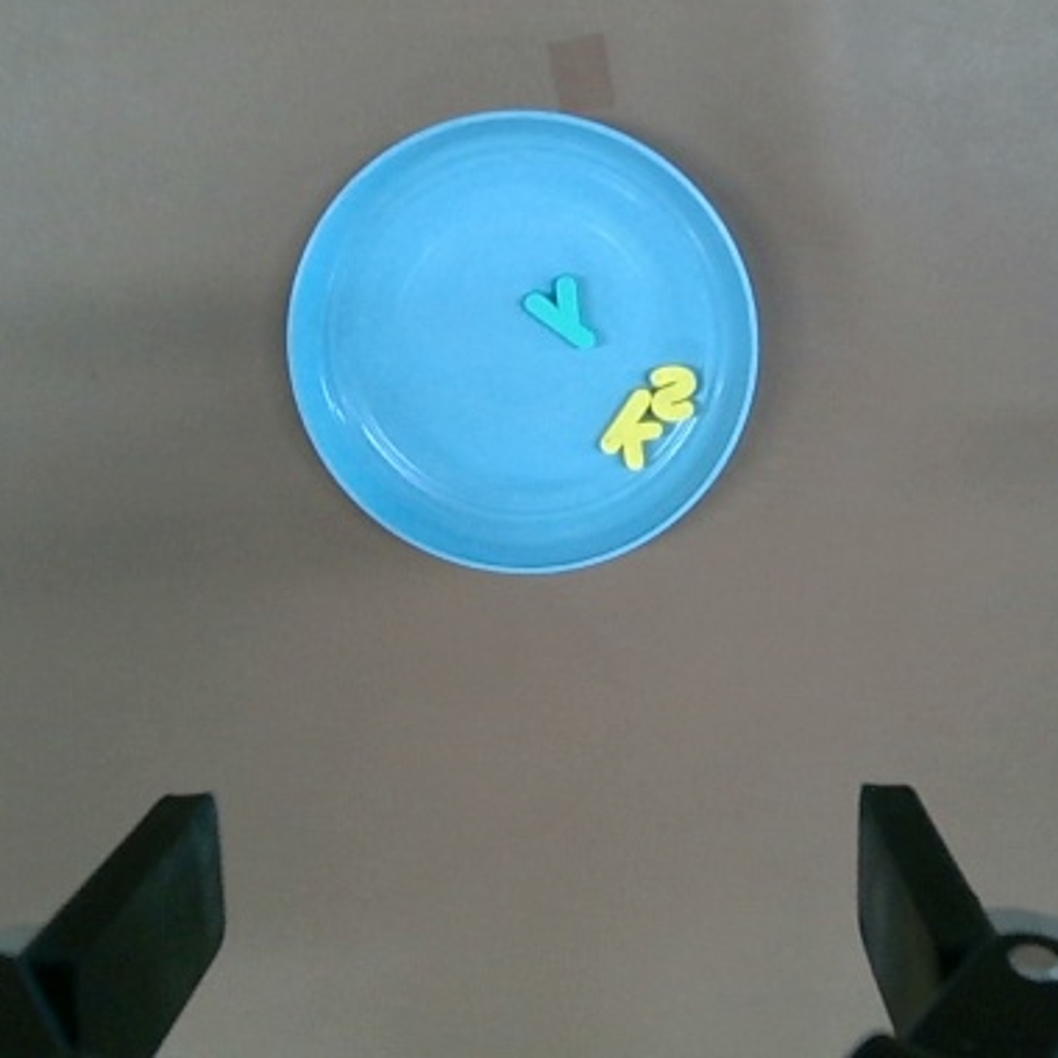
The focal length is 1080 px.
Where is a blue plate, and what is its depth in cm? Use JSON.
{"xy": [502, 279], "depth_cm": 46.6}
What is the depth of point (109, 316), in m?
0.471
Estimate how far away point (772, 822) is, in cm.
53.7
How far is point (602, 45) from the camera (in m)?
0.449
